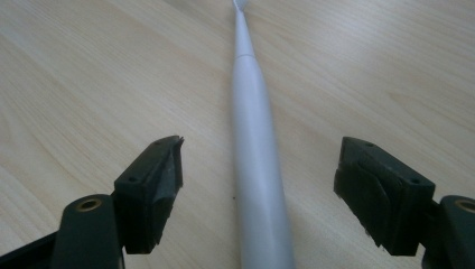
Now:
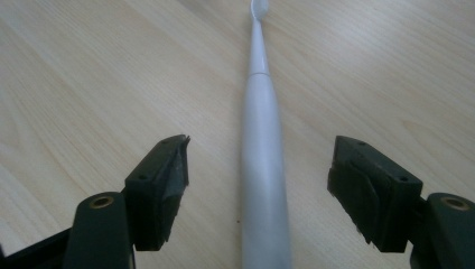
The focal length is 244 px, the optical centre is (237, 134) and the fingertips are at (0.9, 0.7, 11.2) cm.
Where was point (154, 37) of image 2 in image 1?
[141, 34]
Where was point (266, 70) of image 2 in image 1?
[250, 51]
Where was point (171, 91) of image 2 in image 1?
[161, 80]
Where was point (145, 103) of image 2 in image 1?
[135, 93]
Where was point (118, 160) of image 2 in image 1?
[109, 147]
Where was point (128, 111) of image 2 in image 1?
[118, 101]
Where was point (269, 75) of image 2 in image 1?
[254, 57]
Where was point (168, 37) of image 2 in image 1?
[155, 33]
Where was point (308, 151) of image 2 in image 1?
[300, 127]
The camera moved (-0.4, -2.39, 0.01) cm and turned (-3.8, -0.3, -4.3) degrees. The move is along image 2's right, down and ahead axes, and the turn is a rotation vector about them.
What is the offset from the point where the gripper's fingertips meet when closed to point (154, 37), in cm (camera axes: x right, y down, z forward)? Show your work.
In image 1: (141, 34)
Lens distortion: small
Without the rotation = (141, 34) rotated by (3.8, 0.3, 4.3) degrees = (148, 8)
Shift in y = 8 - 37 = -29 px
Pixels from centre = 8 - 134 = -126 px
Depth = (focal length · move down - pixels from centre · move ahead) / shift = (244 · (-2.39) - (-126) · 0.01) / (-29) = (-583.16 - (-1.26)) / (-29) = -581.9 / (-29) = 20.1 cm
Right of the camera = (x - centre x) · depth / focal length = (154 - 237) · 20.1 / 244 = -6.8 cm
Down from the camera = (y - centre y) · depth / focal length = (37 - 134) · 20.1 / 244 = -8.0 cm
From the fingertips = (right, down, depth) - fingertips = (-6.8, -8.0, 20.1) - (0.9, 0.7, 11.2) = (-7.7, -8.7, 8.9) cm
Between the fingers? no
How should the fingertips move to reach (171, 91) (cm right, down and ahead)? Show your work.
In image 1: (161, 80)
Lens distortion: small
Without the rotation = (161, 80) rotated by (3.8, 0.3, 4.3) degrees = (166, 57)
Shift in y = 57 - 91 = -34 px
Pixels from centre = 57 - 134 = -77 px
Depth = (focal length · move down - pixels from centre · move ahead) / shift = (244 · (-2.39) - (-77) · 0.01) / (-34) = (-583.16 - (-0.77)) / (-34) = -582.39 / (-34) = 17.1 cm
Right of the camera = (x - centre x) · depth / focal length = (171 - 237) · 17.1 / 244 = -4.6 cm
Down from the camera = (y - centre y) · depth / focal length = (91 - 134) · 17.1 / 244 = -3.0 cm
From the fingertips = (right, down, depth) - fingertips = (-4.6, -3.0, 17.1) - (0.9, 0.7, 11.2) = (-5.5, -3.7, 5.9) cm
Between the fingers? no
